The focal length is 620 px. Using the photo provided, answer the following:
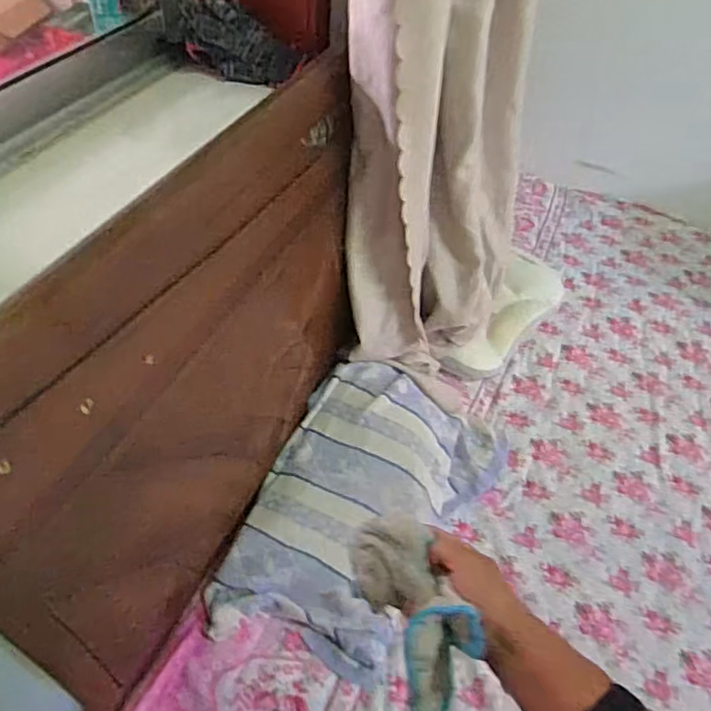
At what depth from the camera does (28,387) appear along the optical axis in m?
0.554

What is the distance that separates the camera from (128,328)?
65.0 centimetres

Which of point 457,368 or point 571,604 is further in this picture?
point 457,368

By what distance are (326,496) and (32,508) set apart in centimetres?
48.3

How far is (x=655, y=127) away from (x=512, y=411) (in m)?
1.115

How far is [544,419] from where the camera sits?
1.231m

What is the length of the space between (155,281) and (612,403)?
3.245 feet

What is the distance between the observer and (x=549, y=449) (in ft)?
3.908

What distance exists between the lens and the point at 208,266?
74.5cm

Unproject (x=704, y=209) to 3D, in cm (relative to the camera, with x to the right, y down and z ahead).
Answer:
(96.6, -40.2, 177.1)

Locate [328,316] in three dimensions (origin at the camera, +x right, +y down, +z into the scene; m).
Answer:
(-0.048, -0.068, 1.080)

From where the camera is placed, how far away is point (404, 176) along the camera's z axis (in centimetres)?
90.4

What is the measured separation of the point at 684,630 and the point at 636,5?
1617 millimetres

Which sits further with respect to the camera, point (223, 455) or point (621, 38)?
point (621, 38)

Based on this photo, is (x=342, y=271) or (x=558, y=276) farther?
(x=558, y=276)

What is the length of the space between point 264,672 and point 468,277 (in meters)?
0.704

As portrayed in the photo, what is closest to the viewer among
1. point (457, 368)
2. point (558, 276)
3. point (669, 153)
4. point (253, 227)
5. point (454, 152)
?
point (253, 227)

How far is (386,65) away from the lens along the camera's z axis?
2.817 feet

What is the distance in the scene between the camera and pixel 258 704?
82.1cm

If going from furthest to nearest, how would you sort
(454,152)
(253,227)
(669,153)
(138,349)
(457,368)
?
(669,153)
(457,368)
(454,152)
(253,227)
(138,349)

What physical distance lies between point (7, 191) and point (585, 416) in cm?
107.6

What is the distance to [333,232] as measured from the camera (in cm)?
102.1

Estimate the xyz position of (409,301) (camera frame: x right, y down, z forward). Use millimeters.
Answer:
(89, -89, 1039)
